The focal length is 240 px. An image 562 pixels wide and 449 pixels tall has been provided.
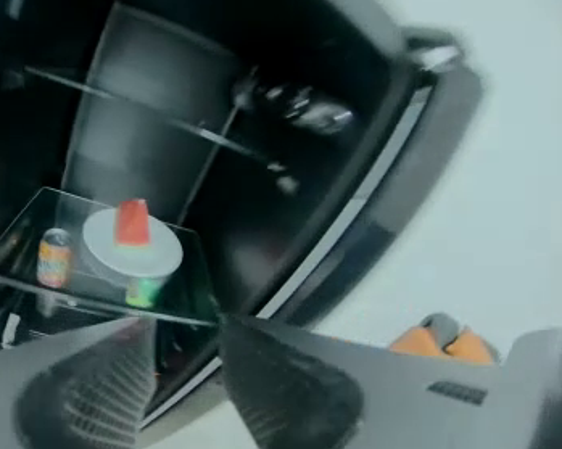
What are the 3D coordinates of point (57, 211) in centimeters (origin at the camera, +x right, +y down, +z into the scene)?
(-39.0, -1.5, 31.0)

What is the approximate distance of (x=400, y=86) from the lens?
0.198 meters

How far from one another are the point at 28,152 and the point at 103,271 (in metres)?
0.192

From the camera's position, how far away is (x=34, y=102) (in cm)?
15.4

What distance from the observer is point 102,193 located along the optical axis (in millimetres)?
392

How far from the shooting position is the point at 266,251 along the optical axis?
293mm

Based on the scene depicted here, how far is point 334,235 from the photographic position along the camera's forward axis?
24.6cm

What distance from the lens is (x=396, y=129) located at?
0.682 ft

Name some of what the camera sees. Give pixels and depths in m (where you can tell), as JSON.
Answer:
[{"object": "can", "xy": [53, 255], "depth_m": 0.311}, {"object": "glass shelf", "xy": [21, 248]}]

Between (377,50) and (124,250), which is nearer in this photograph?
(377,50)

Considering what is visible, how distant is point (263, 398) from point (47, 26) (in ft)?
1.112

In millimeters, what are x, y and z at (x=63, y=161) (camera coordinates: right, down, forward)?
(-396, -115, 320)

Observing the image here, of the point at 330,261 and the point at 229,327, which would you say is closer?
the point at 229,327

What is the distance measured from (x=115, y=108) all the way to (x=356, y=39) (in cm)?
39.0

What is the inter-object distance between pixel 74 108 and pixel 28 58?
21.7cm

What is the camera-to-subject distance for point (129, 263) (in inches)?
11.29

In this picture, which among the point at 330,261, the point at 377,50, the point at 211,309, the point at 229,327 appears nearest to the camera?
the point at 229,327

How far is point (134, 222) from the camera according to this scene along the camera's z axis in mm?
302
